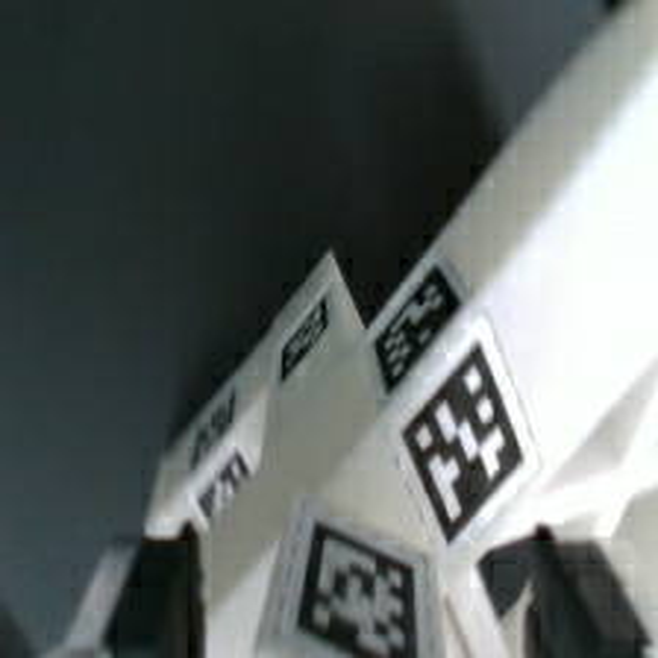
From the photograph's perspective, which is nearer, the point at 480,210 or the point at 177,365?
the point at 480,210

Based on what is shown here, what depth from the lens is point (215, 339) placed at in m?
0.20

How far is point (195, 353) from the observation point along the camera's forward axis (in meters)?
0.20

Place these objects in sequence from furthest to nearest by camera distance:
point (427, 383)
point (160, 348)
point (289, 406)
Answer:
point (160, 348), point (289, 406), point (427, 383)

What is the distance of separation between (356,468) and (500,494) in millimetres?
33

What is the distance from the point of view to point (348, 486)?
104mm

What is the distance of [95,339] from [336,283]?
0.339 feet

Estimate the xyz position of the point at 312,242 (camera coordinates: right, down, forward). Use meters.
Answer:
(-0.009, -0.019, 0.193)

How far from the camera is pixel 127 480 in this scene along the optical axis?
207mm

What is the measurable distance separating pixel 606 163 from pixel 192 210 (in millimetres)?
147

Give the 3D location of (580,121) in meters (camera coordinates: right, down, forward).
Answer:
(0.055, -0.025, 0.103)

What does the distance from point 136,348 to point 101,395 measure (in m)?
0.02

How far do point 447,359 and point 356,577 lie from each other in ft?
0.11

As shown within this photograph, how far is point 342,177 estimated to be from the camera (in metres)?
0.19

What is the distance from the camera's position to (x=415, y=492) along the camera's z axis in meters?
0.10

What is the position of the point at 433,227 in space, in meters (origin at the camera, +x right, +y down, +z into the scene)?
(0.042, -0.023, 0.195)

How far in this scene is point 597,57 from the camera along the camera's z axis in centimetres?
11.0

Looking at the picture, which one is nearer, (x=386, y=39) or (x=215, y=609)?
(x=215, y=609)

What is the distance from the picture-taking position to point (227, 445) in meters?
0.17

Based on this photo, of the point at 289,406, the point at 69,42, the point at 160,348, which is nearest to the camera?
the point at 289,406

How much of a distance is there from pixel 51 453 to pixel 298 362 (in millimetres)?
122

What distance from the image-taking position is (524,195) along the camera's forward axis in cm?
10.6
